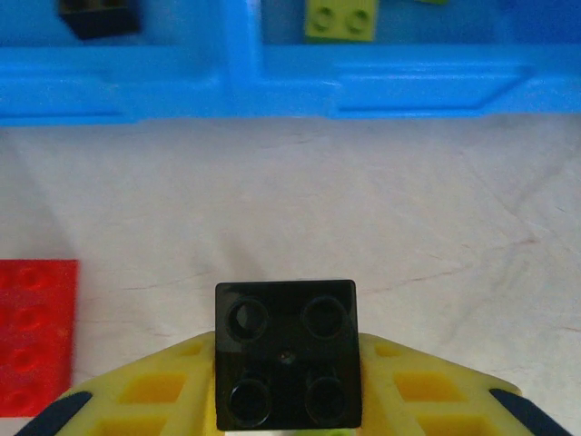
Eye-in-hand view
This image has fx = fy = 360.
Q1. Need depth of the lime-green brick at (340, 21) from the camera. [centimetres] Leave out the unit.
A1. 16.1

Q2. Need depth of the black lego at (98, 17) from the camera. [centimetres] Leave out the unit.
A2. 16.3

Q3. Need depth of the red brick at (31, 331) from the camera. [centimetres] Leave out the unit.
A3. 14.5

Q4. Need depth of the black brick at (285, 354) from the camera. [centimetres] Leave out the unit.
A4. 8.0

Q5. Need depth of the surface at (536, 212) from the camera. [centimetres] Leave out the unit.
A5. 18.2

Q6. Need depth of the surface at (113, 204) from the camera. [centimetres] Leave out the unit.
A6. 17.2

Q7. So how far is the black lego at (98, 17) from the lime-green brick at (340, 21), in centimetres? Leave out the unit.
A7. 11.2

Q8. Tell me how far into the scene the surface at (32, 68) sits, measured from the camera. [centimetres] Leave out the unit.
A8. 12.1

